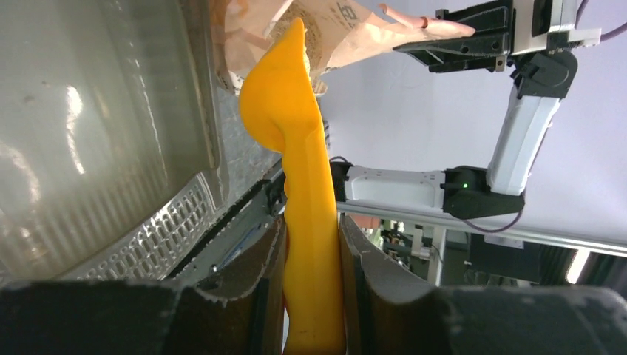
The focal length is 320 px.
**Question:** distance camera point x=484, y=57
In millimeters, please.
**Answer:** 385 millimeters

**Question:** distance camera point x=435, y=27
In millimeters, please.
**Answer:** 311 millimeters

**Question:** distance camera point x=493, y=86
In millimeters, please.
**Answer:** 788 millimeters

